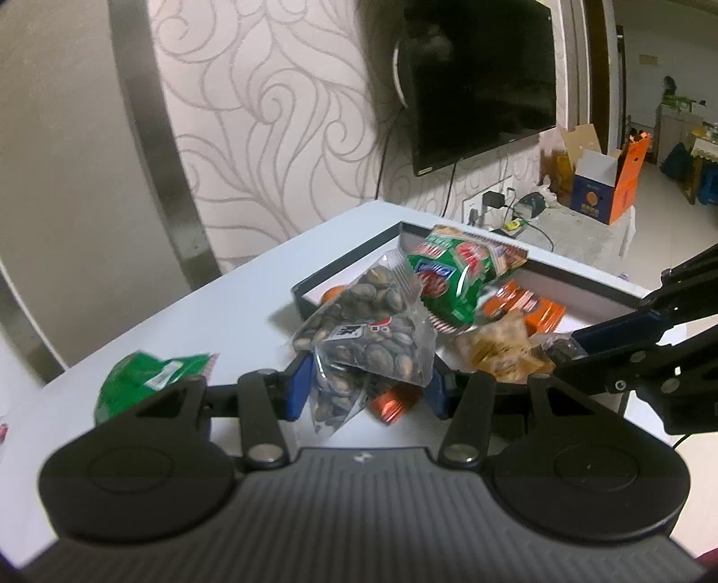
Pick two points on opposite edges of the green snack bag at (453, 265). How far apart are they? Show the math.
Real size ~ 6.9 cm
Edge pixels: (424, 241), (482, 290)
Size in pixels = sqrt((482 - 424)**2 + (290 - 241)**2) = 76 px
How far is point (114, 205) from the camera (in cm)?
36.2
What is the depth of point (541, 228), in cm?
112.1
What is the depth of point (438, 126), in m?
0.68
